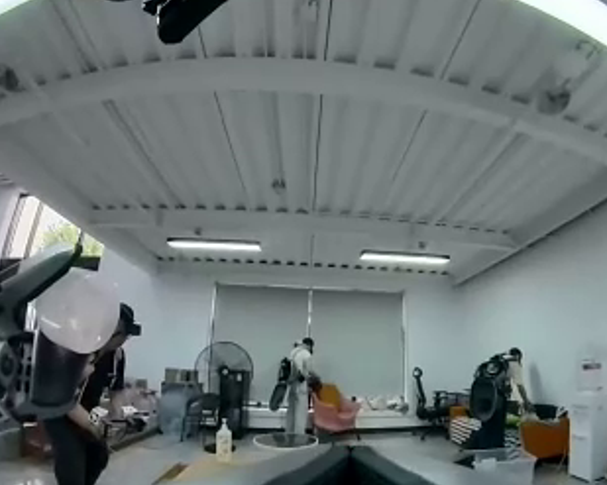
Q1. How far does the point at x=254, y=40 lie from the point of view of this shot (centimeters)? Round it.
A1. 164 centimeters.

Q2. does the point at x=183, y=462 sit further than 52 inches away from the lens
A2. Yes.

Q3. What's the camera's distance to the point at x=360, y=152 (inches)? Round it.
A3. 97 inches.

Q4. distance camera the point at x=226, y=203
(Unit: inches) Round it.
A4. 133 inches.

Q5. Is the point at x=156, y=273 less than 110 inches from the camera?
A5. No.

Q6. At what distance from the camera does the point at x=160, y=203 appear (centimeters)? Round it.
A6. 344 centimeters.

